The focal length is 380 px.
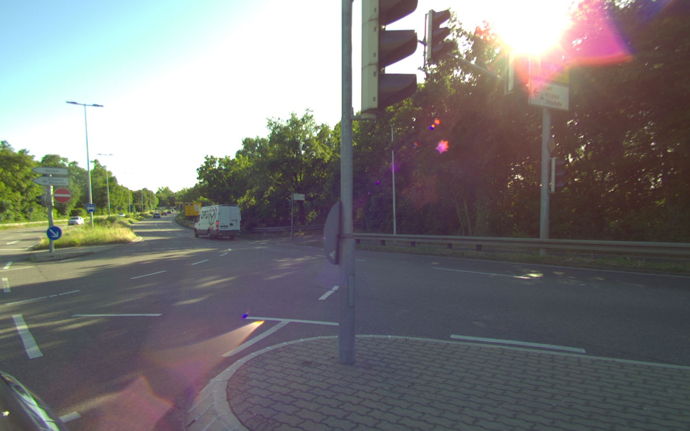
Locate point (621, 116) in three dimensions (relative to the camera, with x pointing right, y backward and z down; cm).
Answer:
(1270, -1774, -442)

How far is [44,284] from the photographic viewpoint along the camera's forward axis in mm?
9219

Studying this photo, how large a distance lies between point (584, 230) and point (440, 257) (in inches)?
262

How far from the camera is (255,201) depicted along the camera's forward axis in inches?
1416

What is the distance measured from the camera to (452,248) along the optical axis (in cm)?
1603

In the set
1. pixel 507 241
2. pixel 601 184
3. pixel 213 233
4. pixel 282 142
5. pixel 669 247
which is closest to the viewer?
pixel 669 247

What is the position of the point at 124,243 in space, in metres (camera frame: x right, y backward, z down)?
(-13.74, -23.37, 1.66)

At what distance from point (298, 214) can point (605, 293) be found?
2809 centimetres

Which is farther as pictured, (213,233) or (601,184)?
(213,233)

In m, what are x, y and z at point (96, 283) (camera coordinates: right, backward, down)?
(-6.11, -9.18, 1.63)

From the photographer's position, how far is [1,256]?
16985 mm

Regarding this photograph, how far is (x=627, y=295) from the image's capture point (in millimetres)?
7038

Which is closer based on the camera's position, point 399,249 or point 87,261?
point 87,261

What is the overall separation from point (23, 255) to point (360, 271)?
17243 millimetres

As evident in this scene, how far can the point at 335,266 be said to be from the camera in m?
11.7

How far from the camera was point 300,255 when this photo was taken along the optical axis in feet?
50.1

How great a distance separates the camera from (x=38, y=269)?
12.3 metres

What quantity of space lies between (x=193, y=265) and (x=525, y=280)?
9.91 m

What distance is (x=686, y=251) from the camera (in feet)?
34.9

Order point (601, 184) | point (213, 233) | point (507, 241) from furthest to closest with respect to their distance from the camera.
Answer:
point (213, 233) > point (601, 184) > point (507, 241)

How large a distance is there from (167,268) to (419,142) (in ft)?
40.8

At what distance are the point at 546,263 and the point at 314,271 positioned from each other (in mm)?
7488

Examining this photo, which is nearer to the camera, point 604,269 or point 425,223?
point 604,269
